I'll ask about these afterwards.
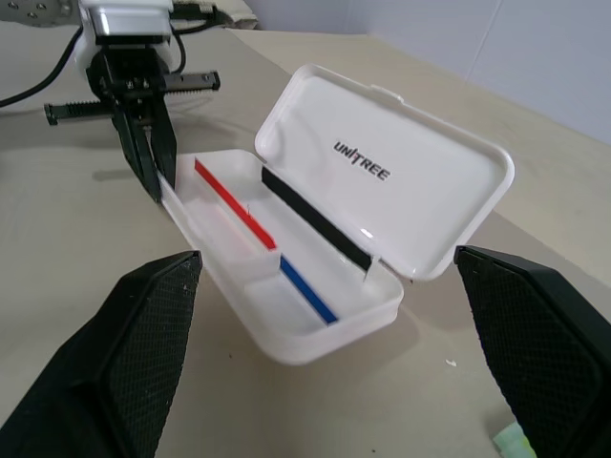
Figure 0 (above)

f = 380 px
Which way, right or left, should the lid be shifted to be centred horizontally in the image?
left

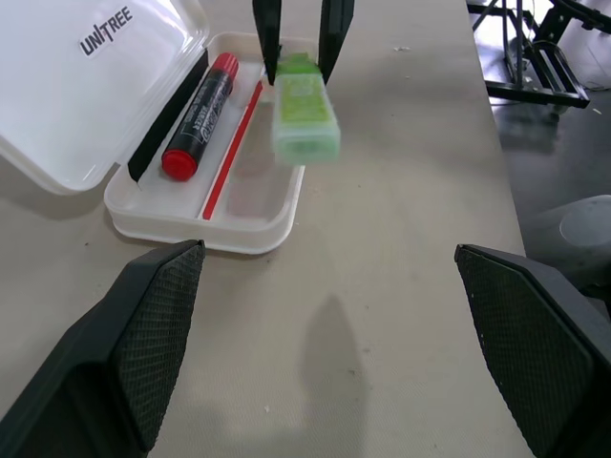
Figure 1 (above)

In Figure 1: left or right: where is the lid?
left

